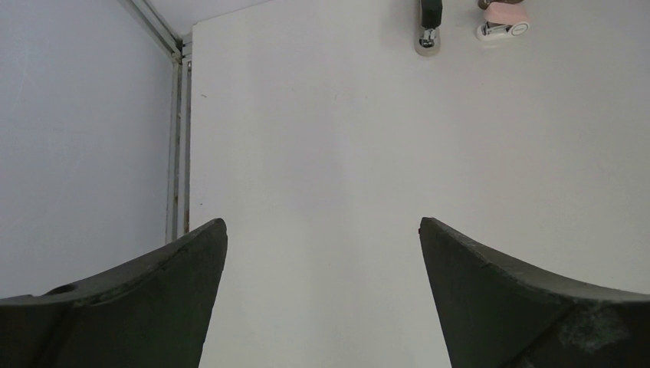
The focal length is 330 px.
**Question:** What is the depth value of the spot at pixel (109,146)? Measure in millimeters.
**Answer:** The camera is 432 mm from the spot at pixel (109,146).

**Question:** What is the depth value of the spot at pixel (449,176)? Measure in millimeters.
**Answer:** Close to 417 mm.

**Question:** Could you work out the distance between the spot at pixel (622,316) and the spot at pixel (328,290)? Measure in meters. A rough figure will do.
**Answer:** Best guess: 0.36 m.

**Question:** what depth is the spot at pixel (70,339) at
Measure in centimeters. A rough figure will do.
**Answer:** I'd estimate 6 cm.

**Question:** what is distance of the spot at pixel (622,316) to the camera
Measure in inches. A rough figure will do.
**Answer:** 2 in.

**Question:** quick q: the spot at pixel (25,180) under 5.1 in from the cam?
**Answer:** no

